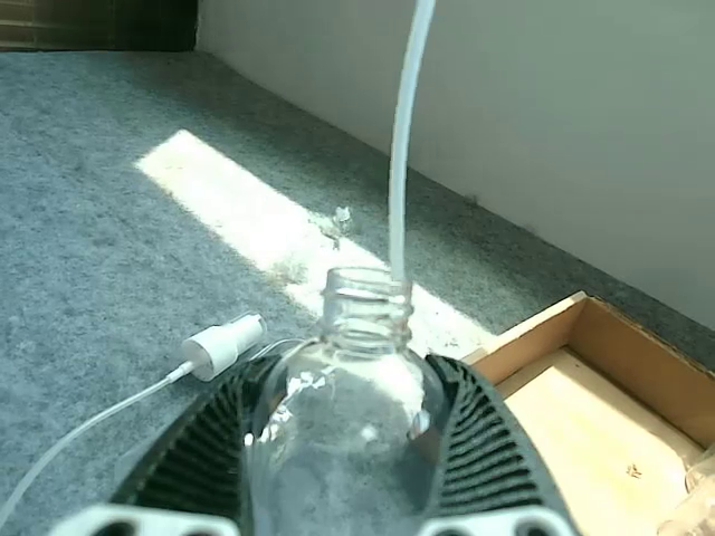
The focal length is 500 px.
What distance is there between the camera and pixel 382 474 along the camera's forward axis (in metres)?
0.10

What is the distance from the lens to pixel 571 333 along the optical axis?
0.33 meters

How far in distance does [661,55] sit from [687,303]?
19.3 cm

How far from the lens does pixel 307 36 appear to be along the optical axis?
567 millimetres

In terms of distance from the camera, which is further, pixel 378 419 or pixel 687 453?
pixel 687 453

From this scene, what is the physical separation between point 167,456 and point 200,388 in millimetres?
170

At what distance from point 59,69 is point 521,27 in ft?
1.52

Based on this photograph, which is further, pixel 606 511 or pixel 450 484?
pixel 606 511

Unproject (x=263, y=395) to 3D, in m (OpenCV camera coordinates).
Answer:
(-0.022, 0.026, 0.104)

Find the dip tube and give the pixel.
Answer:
[403, 134]

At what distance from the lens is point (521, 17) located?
420mm

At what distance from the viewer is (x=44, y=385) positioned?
8.88 inches

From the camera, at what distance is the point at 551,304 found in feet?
1.24

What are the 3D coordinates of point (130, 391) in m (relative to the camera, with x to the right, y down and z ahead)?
(-0.111, 0.057, 0.234)

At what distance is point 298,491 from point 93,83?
0.56 m

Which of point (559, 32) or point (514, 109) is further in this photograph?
point (514, 109)

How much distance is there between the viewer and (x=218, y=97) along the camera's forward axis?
568 millimetres

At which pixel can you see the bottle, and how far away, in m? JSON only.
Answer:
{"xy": [351, 401], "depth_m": 0.100}

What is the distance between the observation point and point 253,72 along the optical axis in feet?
2.09
